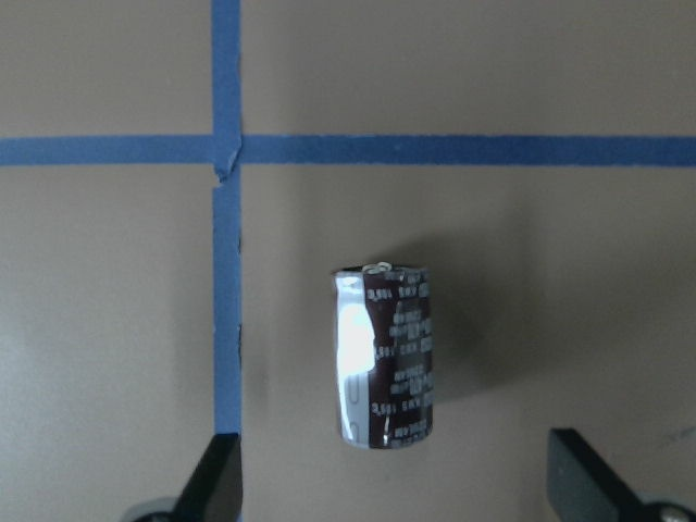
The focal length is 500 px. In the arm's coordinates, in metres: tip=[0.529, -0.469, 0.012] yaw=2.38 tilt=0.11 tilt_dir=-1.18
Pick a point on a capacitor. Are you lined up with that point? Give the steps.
Capacitor: pixel (383, 343)
Spot straight below the gripper: (391, 425)
Gap right in the image ~ -0.001 m
Gap up in the image ~ 0.036 m
Image right, in the arm's axes = (cos(yaw), sin(yaw)) = (cos(2.38), sin(2.38)) = (-0.724, 0.690)
Image up, in the arm's axes = (-sin(yaw), cos(yaw)) = (-0.690, -0.724)
Move = gap right * image right + gap up * image up = -0.001 * (-0.724, 0.690) + 0.036 * (-0.690, -0.724) = (-0.024, -0.027) m
New position = tip + move = (0.529, -0.469) + (-0.024, -0.027) = (0.505, -0.496) m
Length of the move = sqrt((-0.024)**2 + (-0.027)**2) = 0.036 m
Lined up (within 0.02 m)? 0.036 >= 0.02, so no
